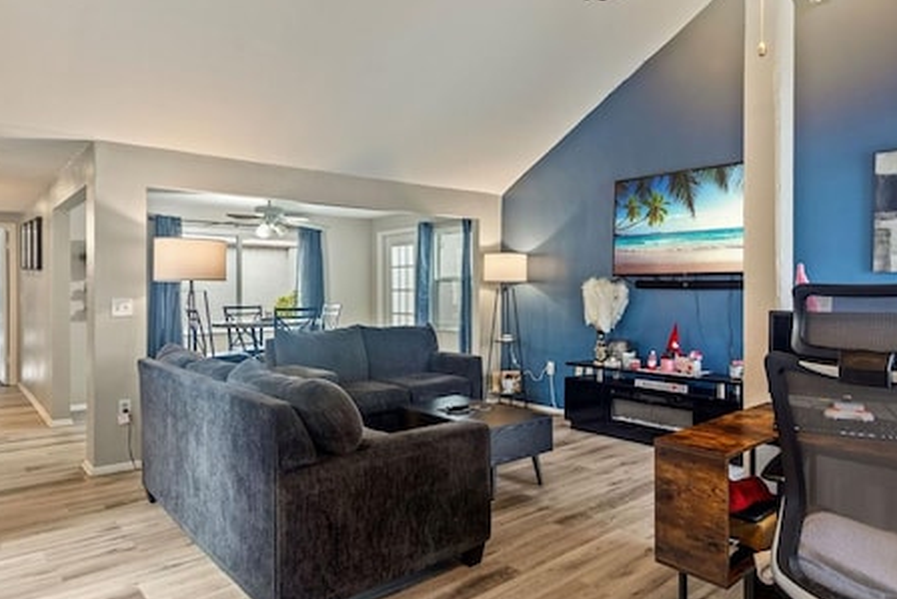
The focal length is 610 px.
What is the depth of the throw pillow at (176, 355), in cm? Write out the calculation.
Opposite edges: (159, 350), (200, 360)
Physical span ≈ 24.1 cm
Span in pixels = √((200 - 159)² + (360 - 350)²) = 42 px
Distance from the camera = focal length · physical span / span in pixels = 610 · 24.1 / 42 = 350.0 cm
